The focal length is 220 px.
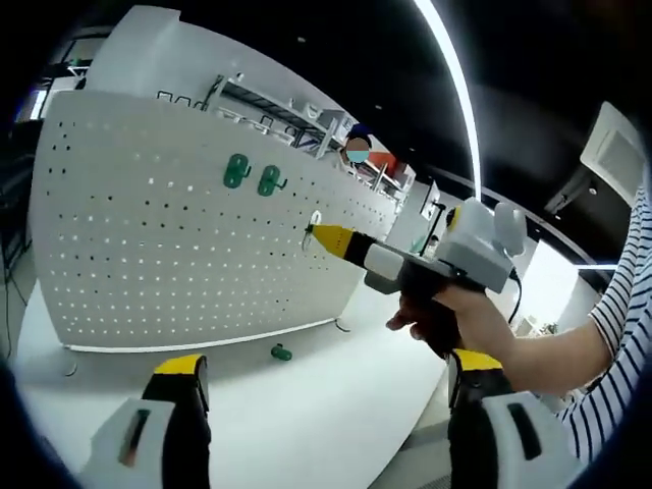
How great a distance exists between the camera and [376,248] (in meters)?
0.164

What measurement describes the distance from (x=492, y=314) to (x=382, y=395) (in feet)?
1.206

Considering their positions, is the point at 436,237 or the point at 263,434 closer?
the point at 263,434

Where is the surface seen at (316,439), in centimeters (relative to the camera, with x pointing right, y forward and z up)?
(-1.8, 24.9, -29.4)

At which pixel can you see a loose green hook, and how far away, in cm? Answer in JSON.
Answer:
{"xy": [280, 351], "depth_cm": 39.4}

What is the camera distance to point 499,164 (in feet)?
8.467

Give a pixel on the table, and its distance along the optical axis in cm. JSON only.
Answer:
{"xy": [306, 418], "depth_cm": 28.5}

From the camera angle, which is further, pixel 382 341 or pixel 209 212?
pixel 382 341

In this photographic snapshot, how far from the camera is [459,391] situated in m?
0.064

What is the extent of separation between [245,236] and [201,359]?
0.227 m

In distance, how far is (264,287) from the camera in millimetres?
371

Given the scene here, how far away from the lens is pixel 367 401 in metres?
0.364

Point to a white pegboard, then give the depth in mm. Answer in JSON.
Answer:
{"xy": [143, 245], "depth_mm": 193}

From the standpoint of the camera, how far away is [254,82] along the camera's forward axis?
6.332 ft

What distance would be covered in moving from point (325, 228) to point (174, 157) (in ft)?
0.622

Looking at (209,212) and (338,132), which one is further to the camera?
(338,132)

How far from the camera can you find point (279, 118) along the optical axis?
252.0 centimetres

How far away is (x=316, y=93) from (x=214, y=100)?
5.739 feet

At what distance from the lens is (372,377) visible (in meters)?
0.443

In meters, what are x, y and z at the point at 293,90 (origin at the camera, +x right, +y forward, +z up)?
(-0.464, 2.321, 2.277)
